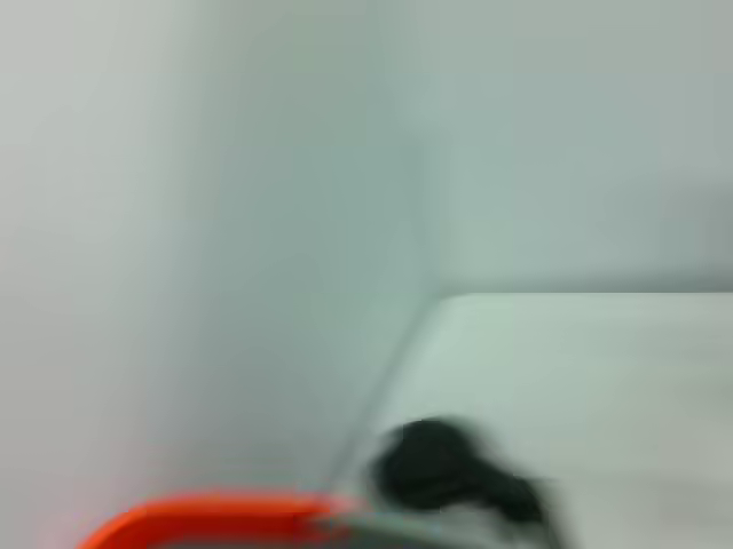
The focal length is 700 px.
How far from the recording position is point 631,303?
0.770m

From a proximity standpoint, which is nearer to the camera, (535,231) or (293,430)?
(293,430)

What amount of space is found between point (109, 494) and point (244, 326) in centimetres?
14.9

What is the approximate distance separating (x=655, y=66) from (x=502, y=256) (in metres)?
0.270

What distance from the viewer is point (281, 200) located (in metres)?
0.529

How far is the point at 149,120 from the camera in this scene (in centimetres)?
40.8

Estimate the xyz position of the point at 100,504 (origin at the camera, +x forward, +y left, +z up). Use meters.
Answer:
(0.365, 0.134, -0.117)

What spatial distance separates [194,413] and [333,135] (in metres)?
0.283

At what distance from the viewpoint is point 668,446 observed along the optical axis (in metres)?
0.584

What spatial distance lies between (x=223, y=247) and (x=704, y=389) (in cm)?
45.0

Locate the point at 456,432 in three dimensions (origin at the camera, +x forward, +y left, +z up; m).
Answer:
(0.484, -0.067, -0.107)

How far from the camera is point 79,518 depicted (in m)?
0.355

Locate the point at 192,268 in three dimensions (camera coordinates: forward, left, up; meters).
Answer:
(0.434, 0.103, 0.007)

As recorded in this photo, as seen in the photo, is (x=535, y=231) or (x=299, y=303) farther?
(x=535, y=231)

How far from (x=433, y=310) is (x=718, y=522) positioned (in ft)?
1.262

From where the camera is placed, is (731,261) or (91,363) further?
(731,261)

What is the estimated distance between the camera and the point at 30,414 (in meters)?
0.334

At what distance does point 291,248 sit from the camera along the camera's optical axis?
21.37 inches

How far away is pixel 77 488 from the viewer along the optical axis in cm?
35.4

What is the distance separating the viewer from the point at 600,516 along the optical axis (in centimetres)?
54.1

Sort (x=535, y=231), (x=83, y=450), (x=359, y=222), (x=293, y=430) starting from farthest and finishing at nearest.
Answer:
(x=535, y=231) > (x=359, y=222) > (x=293, y=430) > (x=83, y=450)

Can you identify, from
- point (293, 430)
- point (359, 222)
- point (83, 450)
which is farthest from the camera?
point (359, 222)

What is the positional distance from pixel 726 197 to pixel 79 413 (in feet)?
2.086
